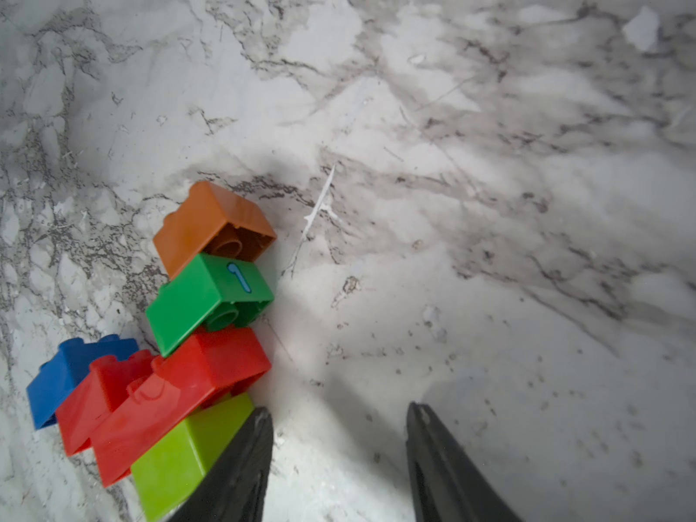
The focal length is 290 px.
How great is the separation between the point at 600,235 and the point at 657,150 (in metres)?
0.027

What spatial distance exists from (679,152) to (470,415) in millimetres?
93

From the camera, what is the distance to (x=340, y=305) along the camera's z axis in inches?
4.49

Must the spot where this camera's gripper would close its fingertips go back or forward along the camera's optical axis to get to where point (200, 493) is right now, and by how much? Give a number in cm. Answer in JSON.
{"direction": "back", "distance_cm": 3.3}

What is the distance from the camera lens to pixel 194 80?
0.506 ft

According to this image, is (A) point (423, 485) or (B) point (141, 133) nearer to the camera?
(A) point (423, 485)

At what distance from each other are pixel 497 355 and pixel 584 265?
3.6 centimetres

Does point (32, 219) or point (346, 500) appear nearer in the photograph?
point (346, 500)

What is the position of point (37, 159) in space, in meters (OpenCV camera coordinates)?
(-0.226, -0.068, 0.199)

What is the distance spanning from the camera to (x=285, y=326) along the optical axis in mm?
121

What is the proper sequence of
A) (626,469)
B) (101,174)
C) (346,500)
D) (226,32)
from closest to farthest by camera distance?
(626,469) < (346,500) < (226,32) < (101,174)

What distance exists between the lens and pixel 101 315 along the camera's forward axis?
0.159 metres

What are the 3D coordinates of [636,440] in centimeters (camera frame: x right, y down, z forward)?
(7.8, 4.5, 8.4)

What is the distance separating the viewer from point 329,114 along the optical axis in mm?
125

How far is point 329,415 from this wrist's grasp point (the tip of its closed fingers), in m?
0.017

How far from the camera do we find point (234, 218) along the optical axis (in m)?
0.104

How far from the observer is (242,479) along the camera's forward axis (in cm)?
6.9

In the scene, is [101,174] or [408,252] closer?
[408,252]

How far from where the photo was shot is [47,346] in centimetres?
17.2

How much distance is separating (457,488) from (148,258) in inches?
6.44

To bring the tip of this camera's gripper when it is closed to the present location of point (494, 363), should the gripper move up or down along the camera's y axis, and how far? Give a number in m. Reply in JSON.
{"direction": "up", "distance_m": 0.020}

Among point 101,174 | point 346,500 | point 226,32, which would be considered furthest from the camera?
point 101,174

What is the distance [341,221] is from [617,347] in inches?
3.65

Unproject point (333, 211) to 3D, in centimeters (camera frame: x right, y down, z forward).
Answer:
(-0.6, -1.9, 11.9)

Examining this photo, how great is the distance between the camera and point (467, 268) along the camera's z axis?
3.99 inches

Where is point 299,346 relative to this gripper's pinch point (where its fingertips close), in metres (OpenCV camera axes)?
(-0.016, -0.018, 0.023)

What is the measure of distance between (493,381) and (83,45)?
30.9cm
